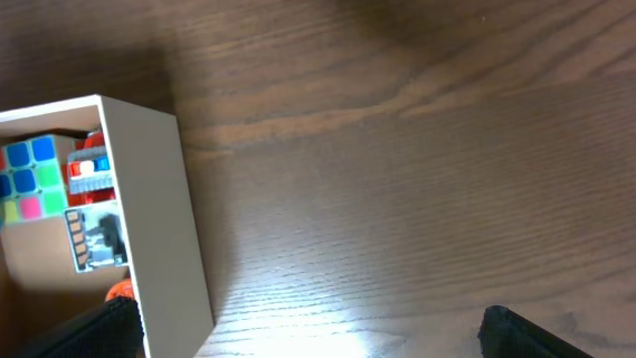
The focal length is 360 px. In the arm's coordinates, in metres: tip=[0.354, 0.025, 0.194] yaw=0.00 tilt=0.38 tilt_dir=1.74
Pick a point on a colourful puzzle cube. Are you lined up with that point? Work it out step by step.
Colourful puzzle cube: pixel (26, 163)
Spot straight below the gripper: (326, 226)
Error right in the picture ≈ -0.210 m
Error up in the picture ≈ 0.050 m
Picture right, in the arm's axes = (cos(yaw), sin(yaw)) = (cos(0.00), sin(0.00)) = (1.000, 0.000)
Picture up, in the arm's axes = (-sin(yaw), cos(yaw)) = (0.000, 1.000)
Move = error right * picture right + error up * picture up = -0.210 * (1.000, 0.000) + 0.050 * (0.000, 1.000) = (-0.210, 0.050) m
New position = tip + move = (0.354, 0.025) + (-0.210, 0.050) = (0.144, 0.075) m
Length of the move = sqrt((-0.210)^2 + 0.050^2) = 0.216 m
Lined up (within 0.02 m)? 0.216 >= 0.02, so no
